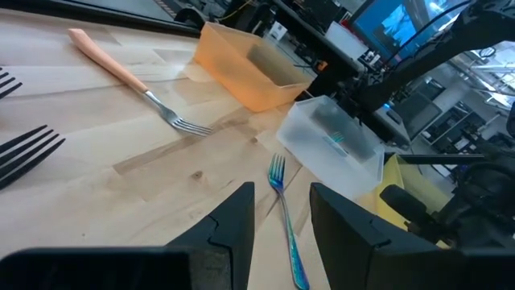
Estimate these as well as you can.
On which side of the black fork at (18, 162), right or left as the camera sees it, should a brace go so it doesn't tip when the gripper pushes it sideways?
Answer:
Left.
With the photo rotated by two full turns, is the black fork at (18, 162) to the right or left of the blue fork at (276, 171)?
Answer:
Left.
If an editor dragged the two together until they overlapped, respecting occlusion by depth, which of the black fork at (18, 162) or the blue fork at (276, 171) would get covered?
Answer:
The blue fork.
